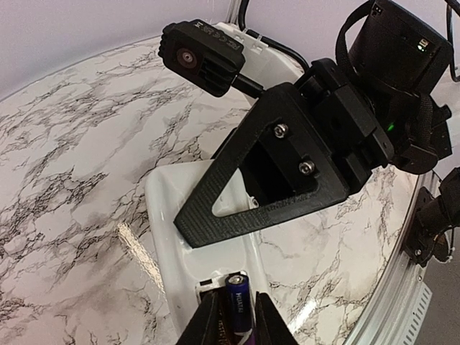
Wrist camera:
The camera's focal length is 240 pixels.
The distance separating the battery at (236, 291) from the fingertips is 0.8 centimeters.
